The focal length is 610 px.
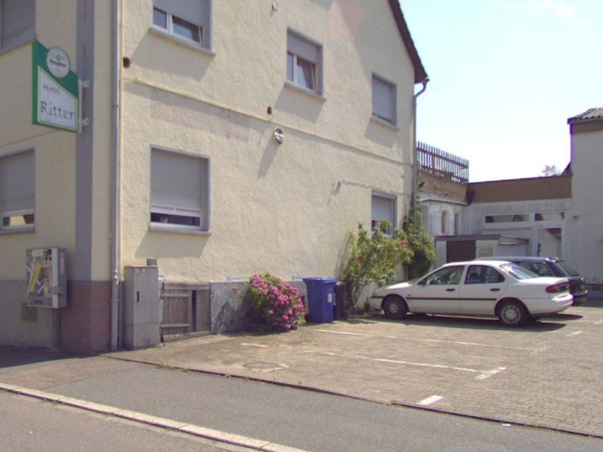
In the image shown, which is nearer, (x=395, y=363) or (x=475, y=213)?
(x=395, y=363)

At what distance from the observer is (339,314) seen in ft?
50.1

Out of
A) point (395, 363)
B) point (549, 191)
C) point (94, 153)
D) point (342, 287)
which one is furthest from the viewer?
point (549, 191)

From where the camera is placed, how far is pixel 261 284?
511 inches

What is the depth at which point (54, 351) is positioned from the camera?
10.3 m

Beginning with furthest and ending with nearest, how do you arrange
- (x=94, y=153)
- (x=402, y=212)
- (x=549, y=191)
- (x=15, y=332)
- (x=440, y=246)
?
(x=549, y=191), (x=440, y=246), (x=402, y=212), (x=15, y=332), (x=94, y=153)

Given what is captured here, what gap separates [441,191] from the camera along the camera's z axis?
74.2 ft

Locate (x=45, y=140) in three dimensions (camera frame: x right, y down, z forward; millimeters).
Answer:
(-4781, -1575, 11044)

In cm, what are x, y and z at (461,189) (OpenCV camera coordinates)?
(589, -130, 2427)

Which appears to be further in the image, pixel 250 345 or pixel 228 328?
pixel 228 328

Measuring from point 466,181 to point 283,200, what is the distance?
12049 mm

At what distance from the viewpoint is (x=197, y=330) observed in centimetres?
1208

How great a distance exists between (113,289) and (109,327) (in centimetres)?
64

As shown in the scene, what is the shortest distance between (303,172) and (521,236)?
11.7m

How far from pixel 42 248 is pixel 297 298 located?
18.0 feet

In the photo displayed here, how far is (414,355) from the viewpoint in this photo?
34.2 feet

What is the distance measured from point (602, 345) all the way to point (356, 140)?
28.1 ft

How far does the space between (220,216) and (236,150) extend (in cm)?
154

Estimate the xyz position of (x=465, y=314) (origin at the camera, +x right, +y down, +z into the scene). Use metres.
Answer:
(3.69, 1.99, 14.71)

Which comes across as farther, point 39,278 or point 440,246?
point 440,246

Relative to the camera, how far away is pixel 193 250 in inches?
476

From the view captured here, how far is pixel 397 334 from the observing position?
13.1 m

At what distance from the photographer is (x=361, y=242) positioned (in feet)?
54.0
